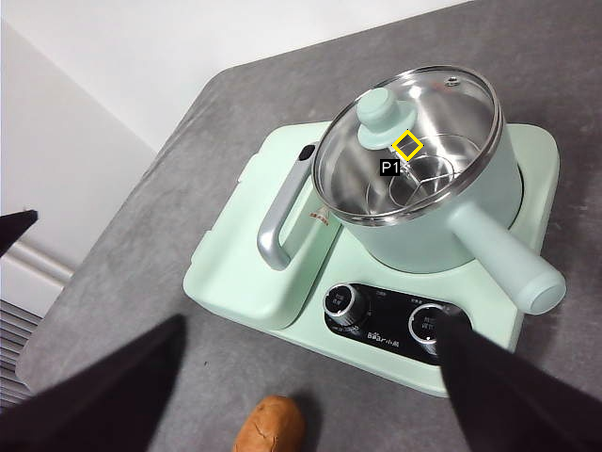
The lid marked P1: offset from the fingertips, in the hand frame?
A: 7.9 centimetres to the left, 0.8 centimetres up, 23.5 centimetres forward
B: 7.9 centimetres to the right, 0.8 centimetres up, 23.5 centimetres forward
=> B: 7.9 centimetres to the right, 0.8 centimetres up, 23.5 centimetres forward
